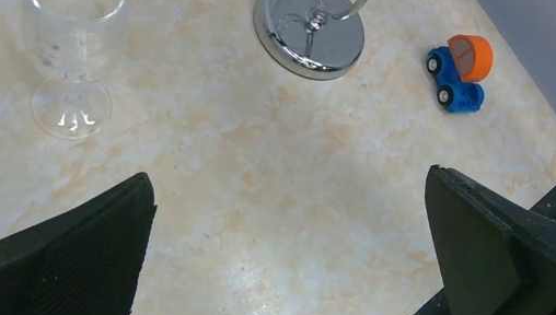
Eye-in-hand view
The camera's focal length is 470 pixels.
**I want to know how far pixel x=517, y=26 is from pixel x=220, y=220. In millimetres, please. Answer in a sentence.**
The vector from pixel x=517, y=26 to pixel x=220, y=220 has a length of 633 mm.

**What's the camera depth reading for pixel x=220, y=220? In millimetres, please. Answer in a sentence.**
The depth of pixel x=220, y=220 is 461 mm.

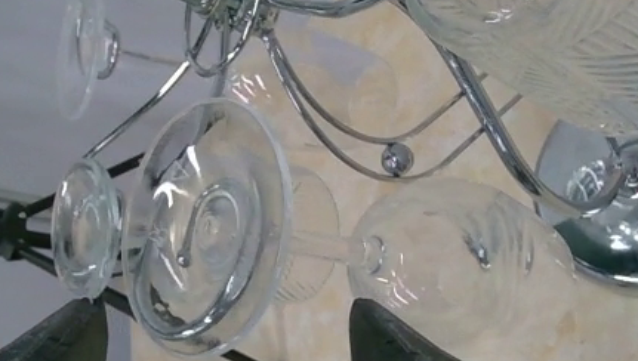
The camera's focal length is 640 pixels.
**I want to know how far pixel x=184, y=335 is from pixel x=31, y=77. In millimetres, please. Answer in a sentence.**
The vector from pixel x=184, y=335 to pixel x=31, y=77 has a length of 705 mm.

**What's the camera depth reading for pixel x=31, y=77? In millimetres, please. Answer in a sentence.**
The depth of pixel x=31, y=77 is 770 mm.

